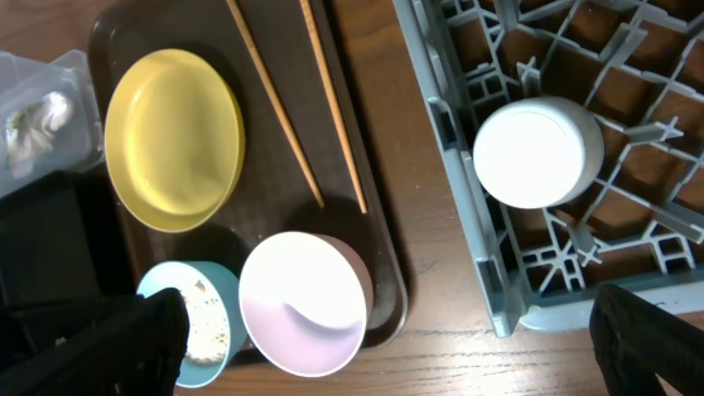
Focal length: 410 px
Q: Is the light-blue bowl located at <173, 274> or the white cup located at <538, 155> located farther from the gripper's fingertips? Format: JSON
A: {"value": "light-blue bowl"}
Q: Looking at the picture, would you say the white cup is left or right of the yellow plate located at <173, 128>? Format: JSON
A: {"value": "right"}
Q: The yellow plate located at <173, 128> won't move. To reach it, does the light-blue bowl located at <173, 274> go up or down in the image? Format: JSON
A: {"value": "up"}
Q: Taking the black tray located at <173, 15> as the fixed target, in which direction, right or left, must the white cup travel within the frame? Format: JSON
A: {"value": "left"}
